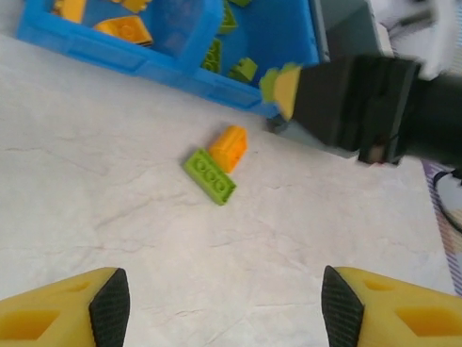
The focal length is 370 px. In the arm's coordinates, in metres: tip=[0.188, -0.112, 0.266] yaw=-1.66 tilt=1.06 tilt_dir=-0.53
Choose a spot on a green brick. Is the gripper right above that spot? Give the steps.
Green brick: at (201, 168)
Spot straight below the gripper: (16, 313)
Error right in the picture ≈ 0.155 m
Error up in the picture ≈ 0.150 m
Picture right, in the arm's axes = (cos(yaw), sin(yaw)) = (cos(-1.66), sin(-1.66)) = (-0.089, -0.996)
Picture up, in the arm's axes = (-sin(yaw), cos(yaw)) = (0.996, -0.089)
Move = error right × picture right + error up × picture up = 0.155 × (-0.089, -0.996) + 0.150 × (0.996, -0.089) = (0.136, -0.168) m
Target = tip + move = (0.188, -0.112) + (0.136, -0.168) = (0.324, -0.280) m
Length of the move = √(0.136² + (-0.168)²) = 0.216 m
Lined up (within 0.02 m)? 0.216 ≥ 0.02, so no
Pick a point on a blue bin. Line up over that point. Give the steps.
Blue bin: at (183, 18)
Spot straight below the gripper: (16, 313)
Error right in the picture ≈ 0.080 m
Error up in the picture ≈ 0.273 m
Picture right, in the arm's axes = (cos(yaw), sin(yaw)) = (cos(-1.66), sin(-1.66)) = (-0.089, -0.996)
Picture up, in the arm's axes = (-sin(yaw), cos(yaw)) = (0.996, -0.089)
Move = error right × picture right + error up × picture up = 0.080 × (-0.089, -0.996) + 0.273 × (0.996, -0.089) = (0.265, -0.104) m
Target = tip + move = (0.188, -0.112) + (0.265, -0.104) = (0.453, -0.216) m
Length of the move = √(0.265² + (-0.104)²) = 0.285 m
Lined up before the move (within 0.02 m)? 0.285 ≥ 0.02, so no
